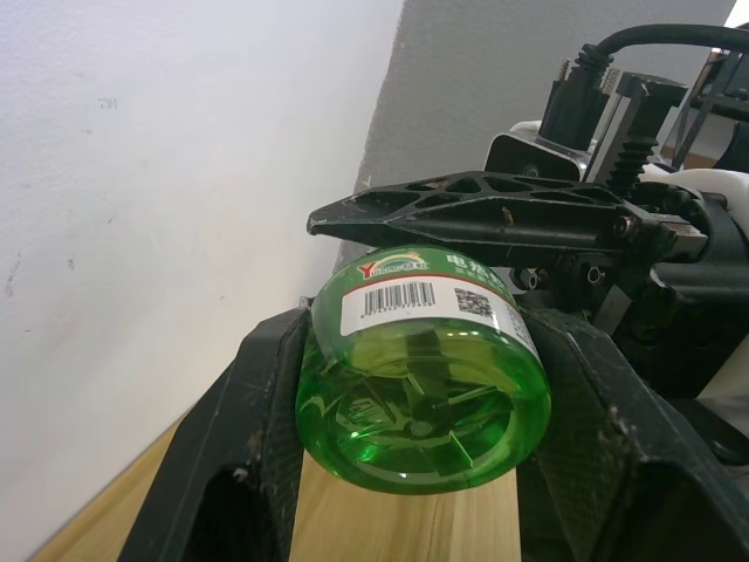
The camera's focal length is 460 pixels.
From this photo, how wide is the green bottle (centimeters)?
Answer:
approximately 3.8 cm
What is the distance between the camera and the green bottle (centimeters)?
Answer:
approximately 7.5 cm
